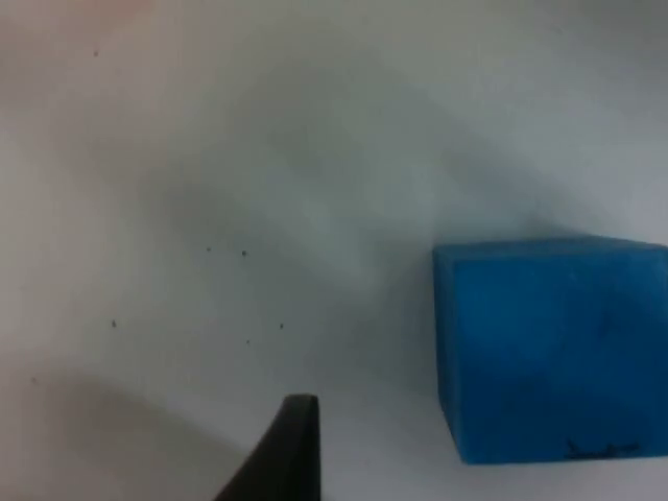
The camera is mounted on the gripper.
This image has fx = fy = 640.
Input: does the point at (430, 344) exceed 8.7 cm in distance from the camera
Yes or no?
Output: Yes
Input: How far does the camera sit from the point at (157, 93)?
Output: Its depth is about 19.6 cm.
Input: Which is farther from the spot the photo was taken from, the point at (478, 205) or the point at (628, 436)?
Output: The point at (478, 205) lies farther out.
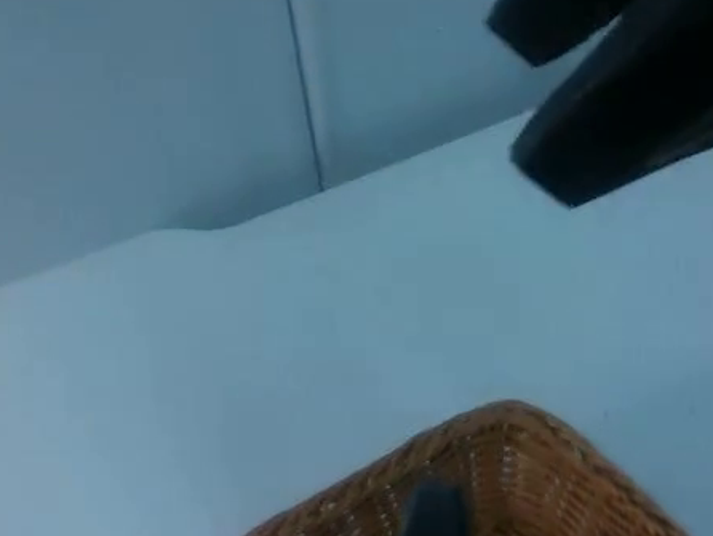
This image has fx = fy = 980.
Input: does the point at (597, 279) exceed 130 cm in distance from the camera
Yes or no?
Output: No
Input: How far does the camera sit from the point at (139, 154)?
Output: Its depth is about 66.2 cm.
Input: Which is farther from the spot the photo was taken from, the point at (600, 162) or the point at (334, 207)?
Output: The point at (334, 207) lies farther out.
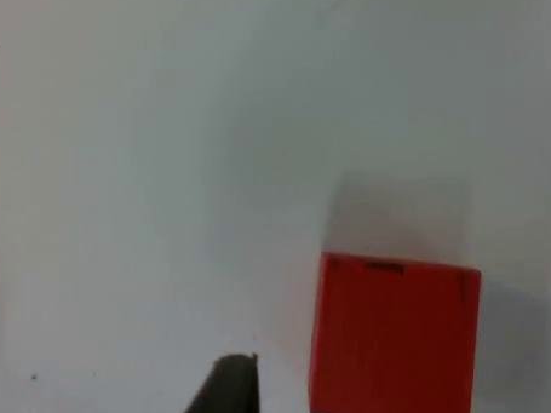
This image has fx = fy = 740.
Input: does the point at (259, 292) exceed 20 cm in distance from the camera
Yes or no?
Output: Yes
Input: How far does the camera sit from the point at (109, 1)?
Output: Its depth is about 29.3 cm.
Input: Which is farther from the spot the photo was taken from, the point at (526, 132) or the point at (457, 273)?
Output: The point at (526, 132) lies farther out.
